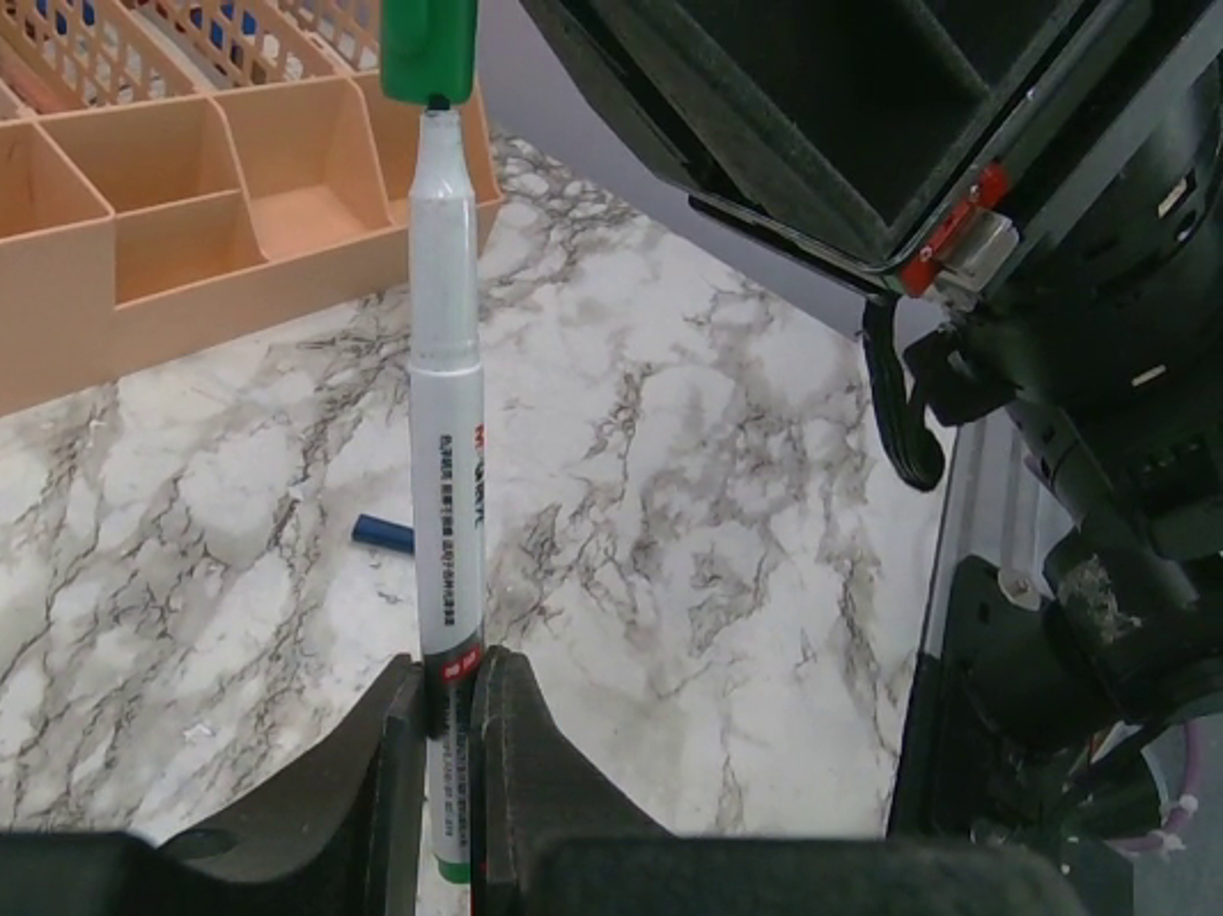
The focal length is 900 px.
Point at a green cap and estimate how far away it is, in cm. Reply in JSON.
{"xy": [425, 33], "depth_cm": 9.6}
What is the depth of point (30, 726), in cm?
31.2
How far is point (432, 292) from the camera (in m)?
0.108
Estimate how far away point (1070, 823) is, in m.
0.441
